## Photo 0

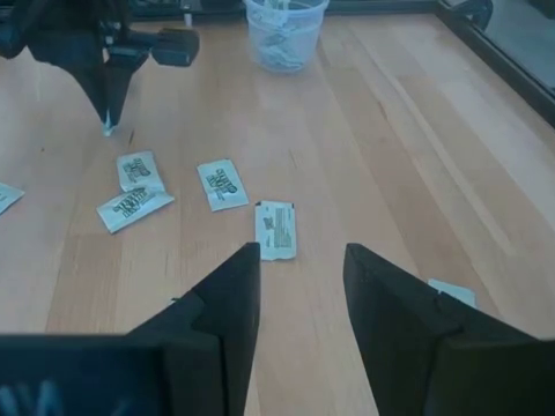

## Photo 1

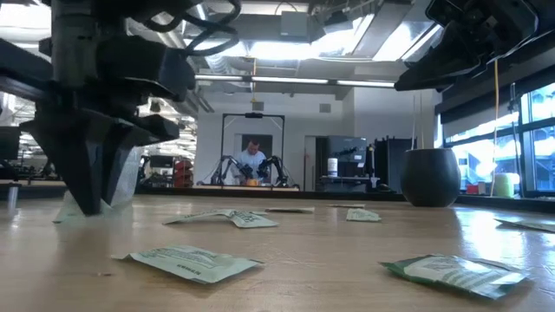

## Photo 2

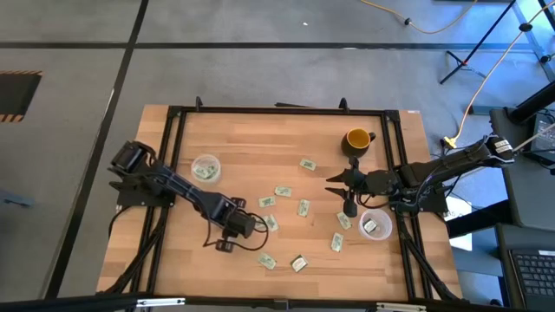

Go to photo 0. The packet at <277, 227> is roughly 0.034 metres across.
